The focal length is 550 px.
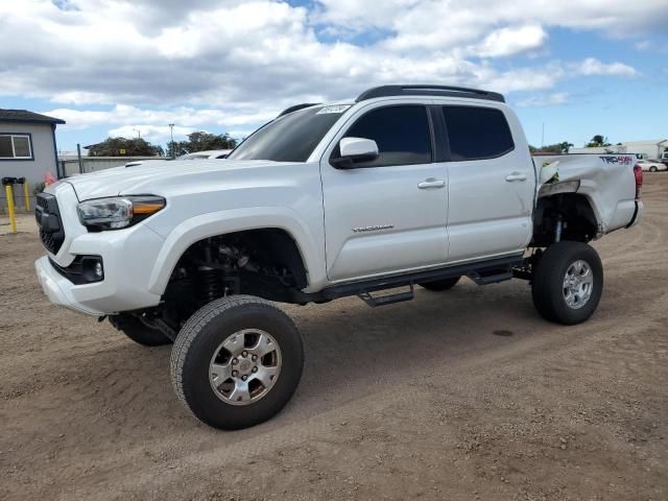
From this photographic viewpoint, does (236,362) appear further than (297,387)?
No

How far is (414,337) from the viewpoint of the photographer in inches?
209

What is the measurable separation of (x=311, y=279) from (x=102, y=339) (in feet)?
8.50

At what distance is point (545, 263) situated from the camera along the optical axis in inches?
213

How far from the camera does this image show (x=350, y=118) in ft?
13.5

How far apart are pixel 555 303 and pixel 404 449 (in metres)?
2.86

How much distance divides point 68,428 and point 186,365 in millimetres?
1046

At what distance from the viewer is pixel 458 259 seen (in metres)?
4.69

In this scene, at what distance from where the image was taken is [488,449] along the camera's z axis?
10.4 ft

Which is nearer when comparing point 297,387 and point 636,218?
point 297,387

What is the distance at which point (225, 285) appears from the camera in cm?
394

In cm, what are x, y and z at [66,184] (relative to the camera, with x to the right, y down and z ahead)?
(-174, -43, 355)

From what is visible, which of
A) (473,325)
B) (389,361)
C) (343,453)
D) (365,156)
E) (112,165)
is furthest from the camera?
(112,165)

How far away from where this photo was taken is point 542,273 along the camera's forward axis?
5.41m

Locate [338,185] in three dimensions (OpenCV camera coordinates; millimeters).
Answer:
(33, -463, 3883)

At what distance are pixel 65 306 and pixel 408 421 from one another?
7.45 feet

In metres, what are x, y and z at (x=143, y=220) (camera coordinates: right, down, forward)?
(-1.11, -0.17, 3.17)

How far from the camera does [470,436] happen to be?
3.32 meters

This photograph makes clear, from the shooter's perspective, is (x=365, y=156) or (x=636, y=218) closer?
(x=365, y=156)

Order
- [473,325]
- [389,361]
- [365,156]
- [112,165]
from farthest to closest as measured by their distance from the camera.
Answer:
[112,165], [473,325], [389,361], [365,156]

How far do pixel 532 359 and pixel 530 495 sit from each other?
79.1 inches

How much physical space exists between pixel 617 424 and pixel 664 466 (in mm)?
477

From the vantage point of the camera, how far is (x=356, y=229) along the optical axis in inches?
156
